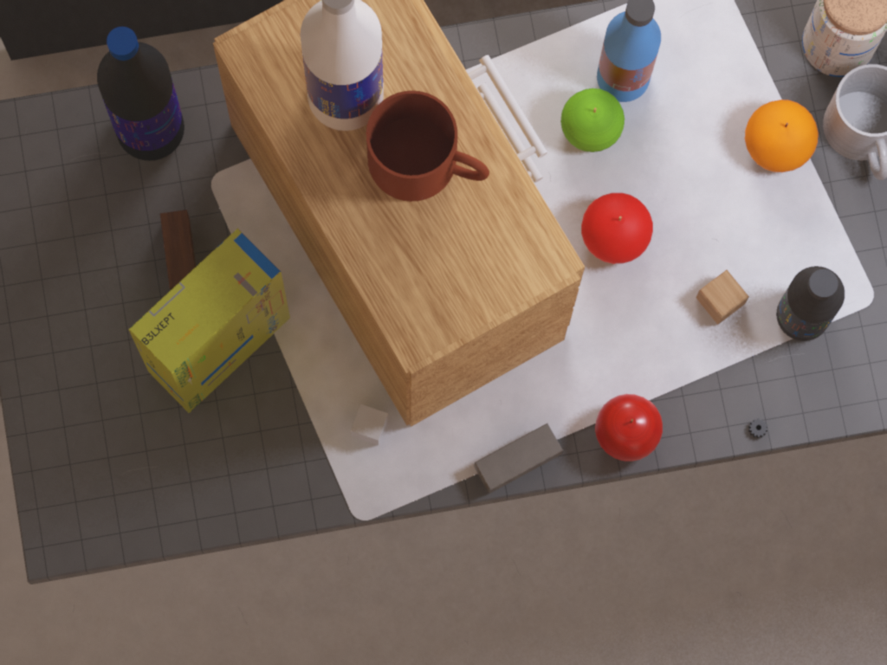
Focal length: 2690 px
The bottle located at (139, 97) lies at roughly 2.77 m from the camera.
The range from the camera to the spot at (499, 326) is 2.65 m.
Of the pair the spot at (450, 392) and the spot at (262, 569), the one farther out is the spot at (262, 569).
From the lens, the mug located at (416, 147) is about 2.68 m away.
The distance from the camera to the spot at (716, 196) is 2.97 m.
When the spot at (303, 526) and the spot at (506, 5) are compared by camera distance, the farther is the spot at (506, 5).
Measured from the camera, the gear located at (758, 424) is 2.90 m away.
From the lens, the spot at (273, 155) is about 2.72 m away.
